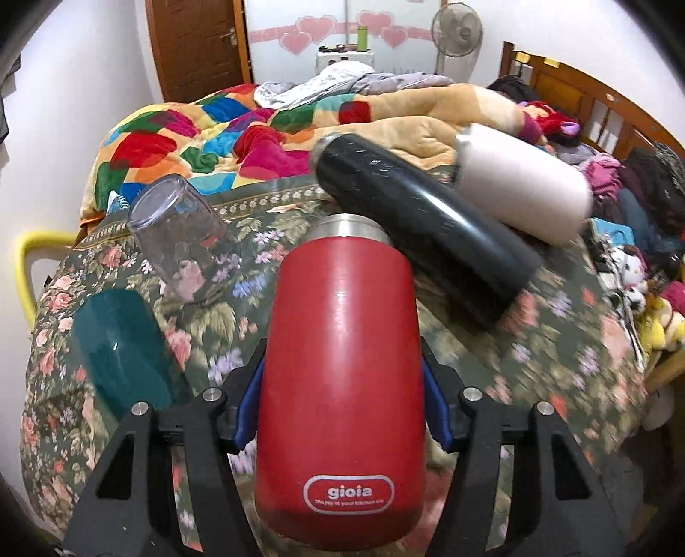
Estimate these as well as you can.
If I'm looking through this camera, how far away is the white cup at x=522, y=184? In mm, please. roughly 169 mm
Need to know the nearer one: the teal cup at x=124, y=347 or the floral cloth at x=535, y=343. the teal cup
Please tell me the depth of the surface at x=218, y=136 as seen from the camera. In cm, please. roughly 57.3 cm
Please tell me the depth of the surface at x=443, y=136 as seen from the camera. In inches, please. roughly 18.6 in
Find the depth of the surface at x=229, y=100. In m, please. roughly 0.655 m
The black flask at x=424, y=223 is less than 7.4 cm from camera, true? no
